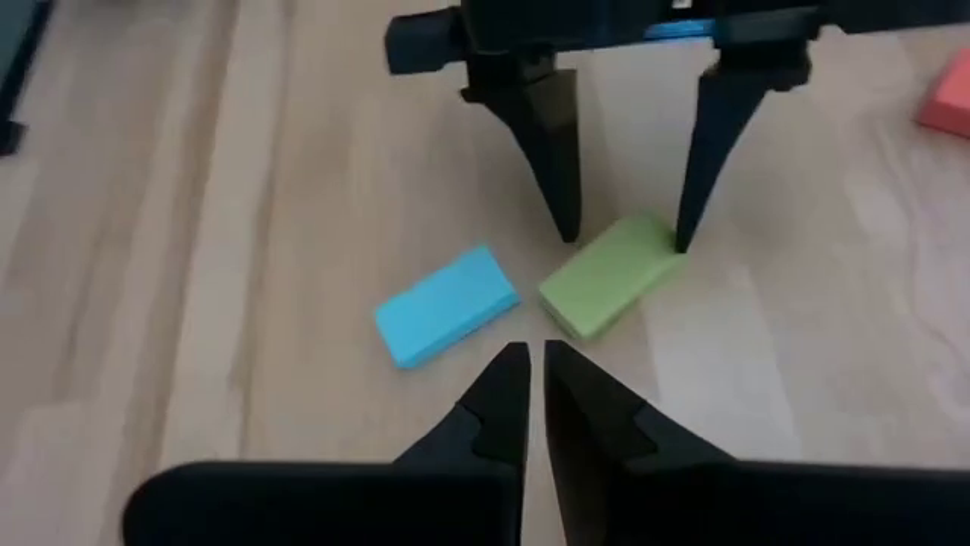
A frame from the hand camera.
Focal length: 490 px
[INFO] viewer distance to the orange block at (944, 114) (centimetres): 20
[INFO] the light blue block at (466, 294) camera depth (centimetres): 22
[INFO] breadth of the light blue block at (466, 294) (centimetres): 3
[INFO] the light blue block at (466, 294) overall length (centimetres): 6
